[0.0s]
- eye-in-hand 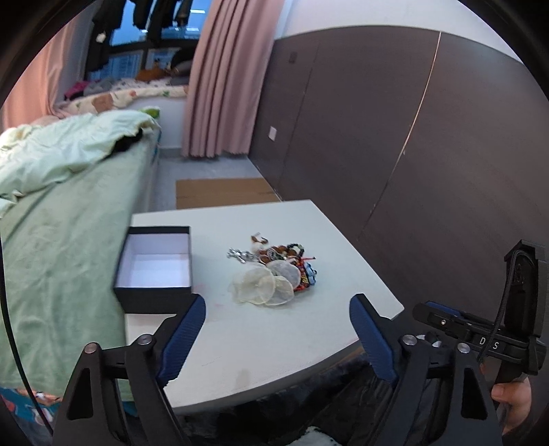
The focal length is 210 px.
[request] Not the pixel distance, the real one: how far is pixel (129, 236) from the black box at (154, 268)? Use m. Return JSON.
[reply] {"value_m": 0.064}
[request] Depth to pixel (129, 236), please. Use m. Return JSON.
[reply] {"value_m": 0.263}
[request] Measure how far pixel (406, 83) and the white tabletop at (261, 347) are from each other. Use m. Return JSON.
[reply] {"value_m": 0.882}
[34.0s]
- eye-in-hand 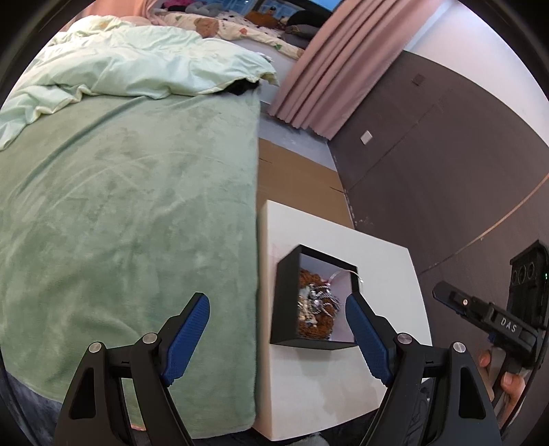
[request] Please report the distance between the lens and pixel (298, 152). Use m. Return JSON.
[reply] {"value_m": 1.415}
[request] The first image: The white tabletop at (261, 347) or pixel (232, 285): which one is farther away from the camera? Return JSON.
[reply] {"value": "pixel (232, 285)"}
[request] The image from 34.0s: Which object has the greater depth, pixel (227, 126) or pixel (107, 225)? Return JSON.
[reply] {"value": "pixel (227, 126)"}
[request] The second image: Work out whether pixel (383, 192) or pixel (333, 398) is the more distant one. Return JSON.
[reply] {"value": "pixel (383, 192)"}
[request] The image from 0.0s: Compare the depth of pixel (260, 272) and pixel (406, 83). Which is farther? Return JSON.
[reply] {"value": "pixel (406, 83)"}
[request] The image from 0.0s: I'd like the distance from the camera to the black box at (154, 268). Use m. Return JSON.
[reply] {"value_m": 0.288}
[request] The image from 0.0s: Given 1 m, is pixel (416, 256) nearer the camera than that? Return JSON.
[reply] {"value": true}
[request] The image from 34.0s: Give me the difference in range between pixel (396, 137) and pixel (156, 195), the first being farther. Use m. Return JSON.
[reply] {"value_m": 0.754}
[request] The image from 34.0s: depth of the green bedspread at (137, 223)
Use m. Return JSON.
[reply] {"value_m": 0.226}
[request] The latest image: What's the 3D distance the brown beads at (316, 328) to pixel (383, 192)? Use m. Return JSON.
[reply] {"value_m": 1.070}
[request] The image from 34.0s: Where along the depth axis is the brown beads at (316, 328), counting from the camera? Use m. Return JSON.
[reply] {"value_m": 0.236}
